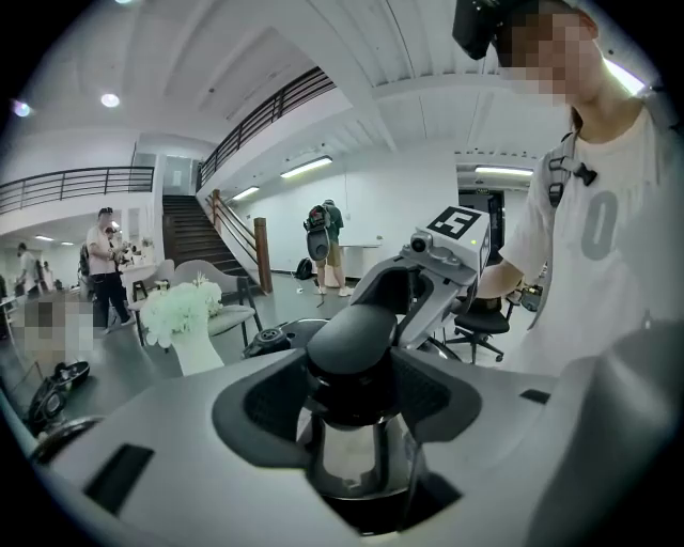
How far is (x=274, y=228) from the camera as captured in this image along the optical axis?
13.207ft

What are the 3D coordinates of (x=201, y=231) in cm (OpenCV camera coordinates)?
(-332.2, -94.7, 291.3)

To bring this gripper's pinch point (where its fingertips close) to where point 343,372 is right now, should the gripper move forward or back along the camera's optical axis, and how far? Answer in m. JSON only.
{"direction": "back", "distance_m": 0.023}

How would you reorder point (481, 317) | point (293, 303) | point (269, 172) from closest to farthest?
point (481, 317) → point (293, 303) → point (269, 172)

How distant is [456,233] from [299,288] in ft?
9.53

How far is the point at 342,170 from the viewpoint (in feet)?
9.67

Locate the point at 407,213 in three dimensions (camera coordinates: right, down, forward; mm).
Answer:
(1057, -1027, 2599)

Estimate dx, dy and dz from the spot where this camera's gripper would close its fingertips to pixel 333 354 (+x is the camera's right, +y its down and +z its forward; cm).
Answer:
(-1.6, -0.1, -1.2)

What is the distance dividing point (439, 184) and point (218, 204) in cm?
477.7

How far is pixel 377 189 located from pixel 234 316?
2.90 meters

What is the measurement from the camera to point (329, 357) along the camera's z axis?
0.10 m

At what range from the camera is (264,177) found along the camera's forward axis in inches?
137.61

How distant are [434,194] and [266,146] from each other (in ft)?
9.39

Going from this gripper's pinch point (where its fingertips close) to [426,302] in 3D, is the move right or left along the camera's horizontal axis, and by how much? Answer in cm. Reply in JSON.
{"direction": "right", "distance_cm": 7.0}

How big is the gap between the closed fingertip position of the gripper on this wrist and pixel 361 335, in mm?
8

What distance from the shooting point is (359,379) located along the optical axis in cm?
8.7

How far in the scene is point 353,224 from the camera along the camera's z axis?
3.06 meters

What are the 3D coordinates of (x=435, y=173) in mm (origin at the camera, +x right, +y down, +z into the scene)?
(1495, -1666, 2265)

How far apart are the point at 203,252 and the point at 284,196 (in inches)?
89.53

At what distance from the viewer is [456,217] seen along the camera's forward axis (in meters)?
0.18

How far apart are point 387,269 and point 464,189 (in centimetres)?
553.3

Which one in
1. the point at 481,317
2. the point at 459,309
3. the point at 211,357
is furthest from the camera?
the point at 481,317

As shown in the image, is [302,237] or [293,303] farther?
[302,237]

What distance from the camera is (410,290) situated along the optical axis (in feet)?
0.66

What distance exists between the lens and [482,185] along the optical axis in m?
3.25

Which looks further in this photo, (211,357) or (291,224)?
(291,224)

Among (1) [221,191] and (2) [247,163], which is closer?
(2) [247,163]
